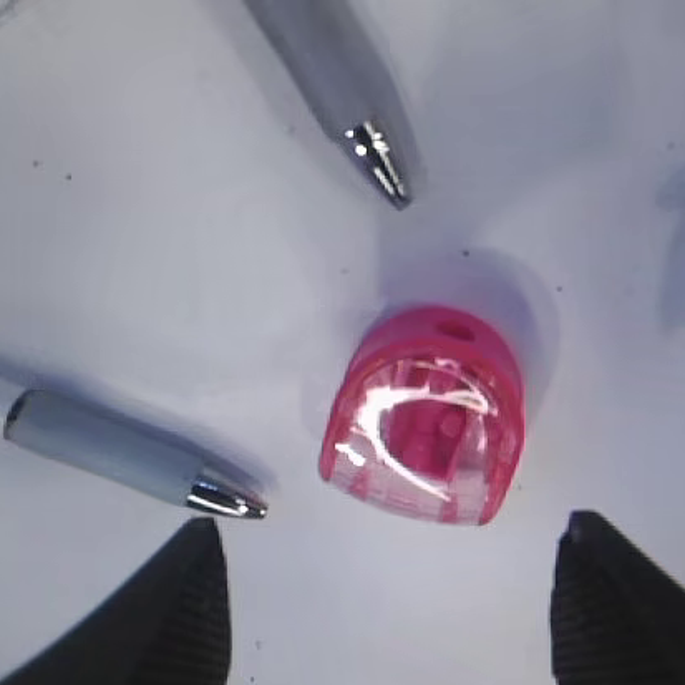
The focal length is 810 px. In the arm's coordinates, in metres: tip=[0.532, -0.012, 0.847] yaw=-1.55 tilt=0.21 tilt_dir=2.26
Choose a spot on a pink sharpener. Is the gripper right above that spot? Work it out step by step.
Pink sharpener: pixel (425, 435)
Spot straight below the gripper: (410, 414)
Gap right in the picture ≈ 0.003 m
Gap up in the picture ≈ -0.004 m
Picture right, in the arm's axes = (cos(yaw), sin(yaw)) = (cos(-1.55), sin(-1.55)) = (0.021, -1.000)
Picture up, in the arm's axes = (-sin(yaw), cos(yaw)) = (1.000, 0.021)
Move = gap right * picture right + gap up * picture up = 0.003 * (0.021, -1.000) + (-0.004) * (1.000, 0.021) = (-0.004, -0.003) m
Target = tip + move = (0.532, -0.012) + (-0.004, -0.003) = (0.528, -0.015) m
Distance to move = sqrt((-0.004)^2 + (-0.003)^2) = 0.005 m
Lined up (within 0.02 m)? 0.005 < 0.02, so yes
